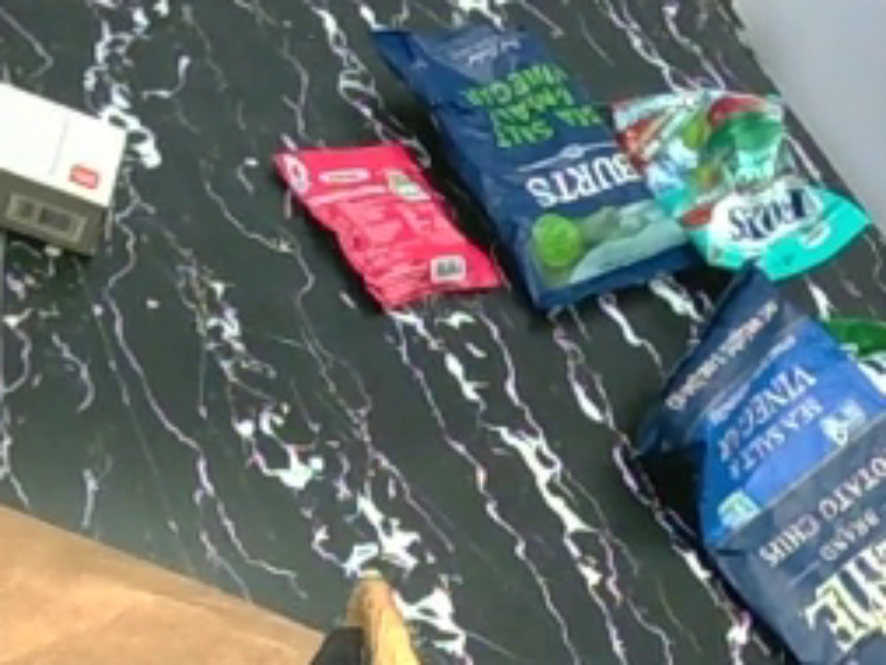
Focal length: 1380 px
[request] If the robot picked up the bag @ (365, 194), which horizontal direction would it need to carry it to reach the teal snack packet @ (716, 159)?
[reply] Right
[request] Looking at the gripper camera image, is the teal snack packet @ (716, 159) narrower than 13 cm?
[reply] Yes
